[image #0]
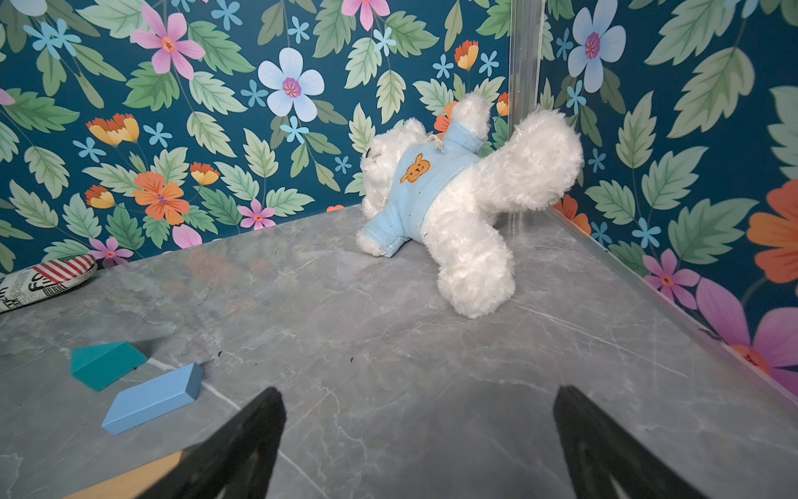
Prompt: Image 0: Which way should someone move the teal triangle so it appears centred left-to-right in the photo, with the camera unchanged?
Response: right

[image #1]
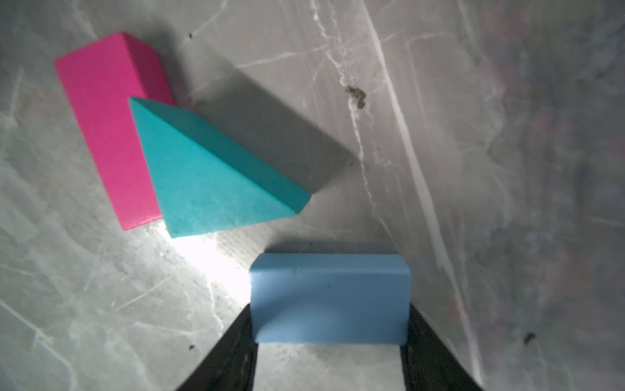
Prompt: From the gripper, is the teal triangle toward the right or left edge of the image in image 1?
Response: left

